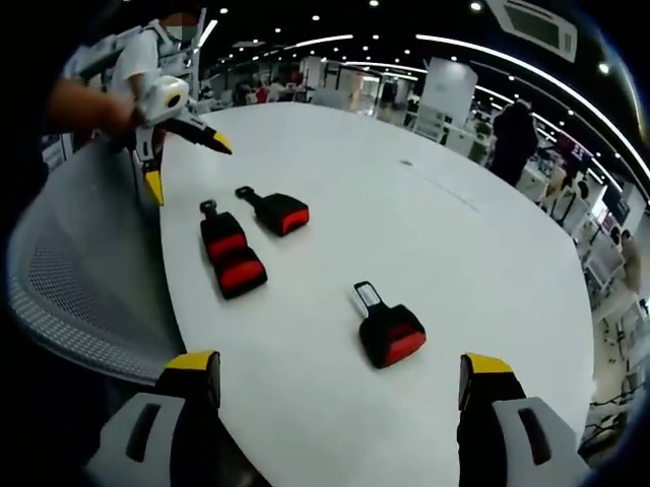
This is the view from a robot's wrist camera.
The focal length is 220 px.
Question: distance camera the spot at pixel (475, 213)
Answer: 0.410 m

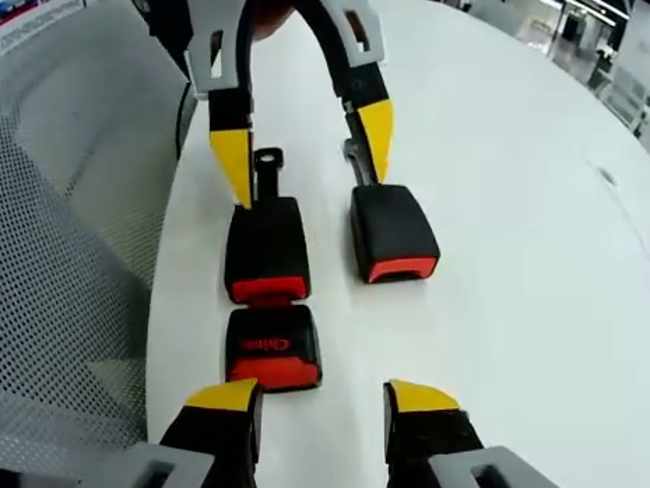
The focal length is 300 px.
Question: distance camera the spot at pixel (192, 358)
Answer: 0.164 m

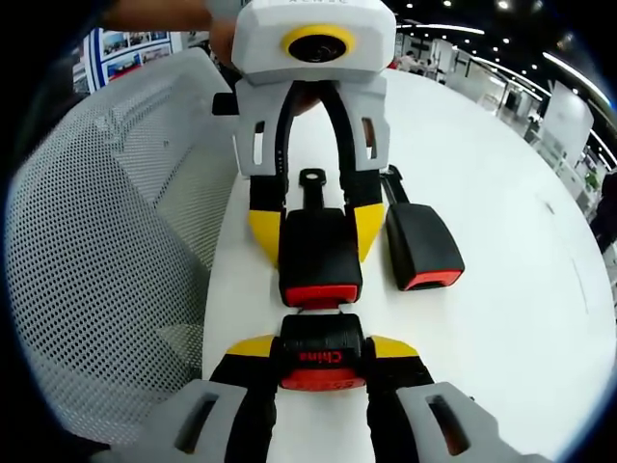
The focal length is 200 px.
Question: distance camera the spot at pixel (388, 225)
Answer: 0.168 m

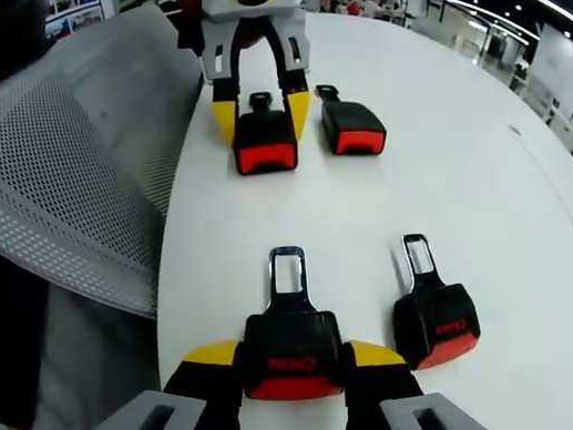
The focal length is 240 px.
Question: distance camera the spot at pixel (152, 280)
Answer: 0.155 m

